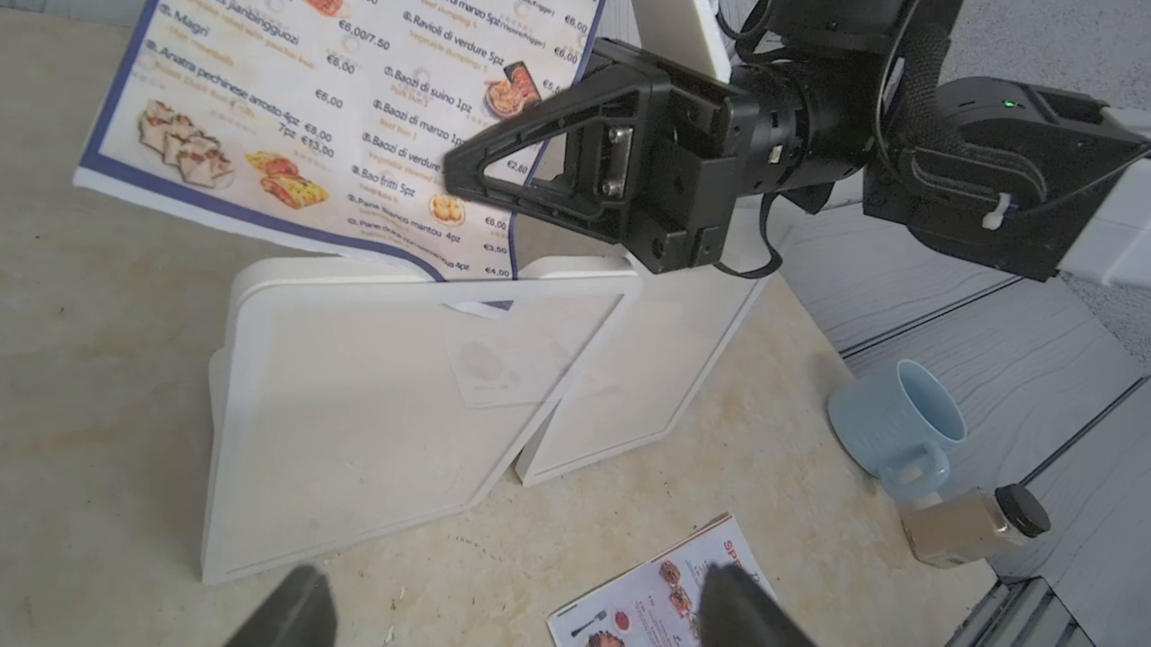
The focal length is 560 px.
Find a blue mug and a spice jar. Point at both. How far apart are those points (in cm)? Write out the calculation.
Blue mug: at (894, 412), depth ~ 55.7 cm
Spice jar: at (977, 526), depth ~ 50.7 cm
Offset in the image plane ~ 9.5 cm
Depth offset = 55.7 - 50.7 = 5.0 cm
Straight-line distance = sqrt(offset in the image plane**2 + depth offset**2) = sqrt(9.5**2 + 5.0**2) = 10.7 cm
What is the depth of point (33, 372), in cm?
30.8
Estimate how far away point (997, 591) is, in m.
0.586
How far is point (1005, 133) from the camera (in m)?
0.215
